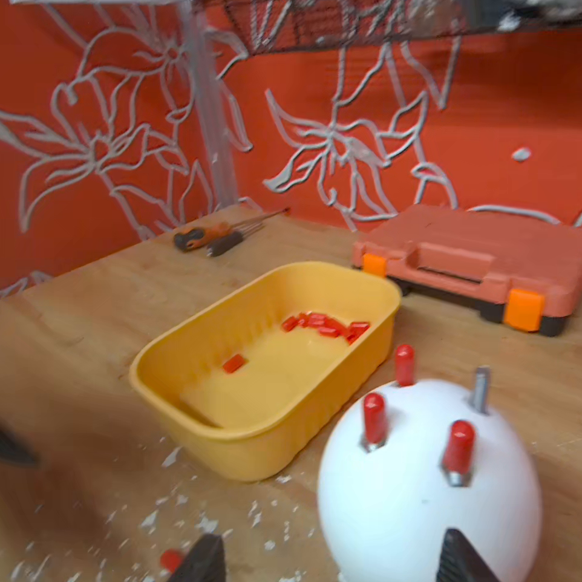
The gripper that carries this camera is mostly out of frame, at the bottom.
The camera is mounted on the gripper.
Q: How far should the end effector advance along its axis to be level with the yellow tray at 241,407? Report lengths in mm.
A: 248mm
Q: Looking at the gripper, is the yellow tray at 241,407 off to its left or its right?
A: Left
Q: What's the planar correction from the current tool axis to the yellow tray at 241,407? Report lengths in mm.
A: 88mm to the left / 152mm down
